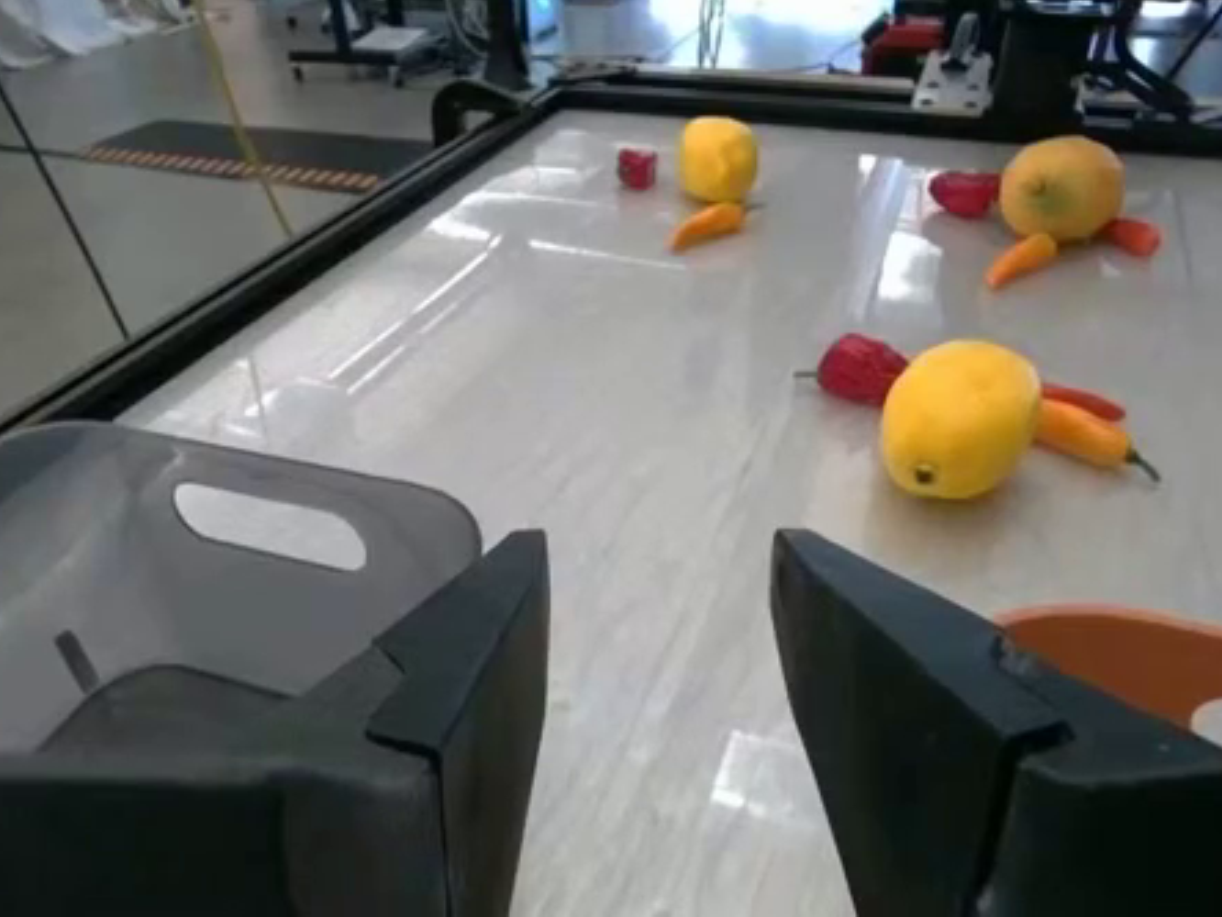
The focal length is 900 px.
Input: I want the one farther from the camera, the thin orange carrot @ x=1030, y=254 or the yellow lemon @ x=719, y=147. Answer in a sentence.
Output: Checking the thin orange carrot @ x=1030, y=254 against the yellow lemon @ x=719, y=147, the farther from the camera turns out to be the yellow lemon.
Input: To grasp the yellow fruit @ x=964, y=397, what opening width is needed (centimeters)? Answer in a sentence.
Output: From the image, the width of the yellow fruit @ x=964, y=397 is estimated at 4.9 cm.
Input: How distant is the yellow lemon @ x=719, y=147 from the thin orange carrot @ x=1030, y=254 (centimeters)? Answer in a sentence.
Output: Between the thin orange carrot @ x=1030, y=254 and the yellow lemon @ x=719, y=147, the distance is 19.0 cm.
